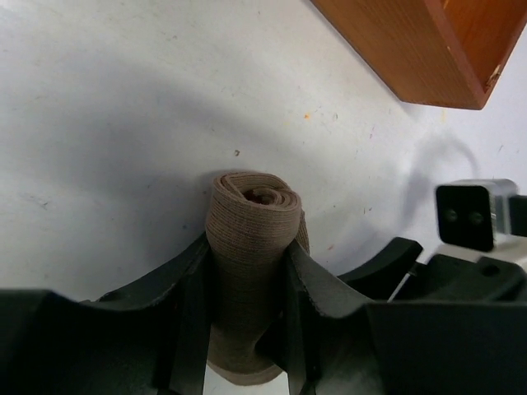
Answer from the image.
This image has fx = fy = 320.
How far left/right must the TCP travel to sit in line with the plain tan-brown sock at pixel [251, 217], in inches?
0.1 in right

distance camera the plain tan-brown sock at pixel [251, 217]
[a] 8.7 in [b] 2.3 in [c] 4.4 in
[c]

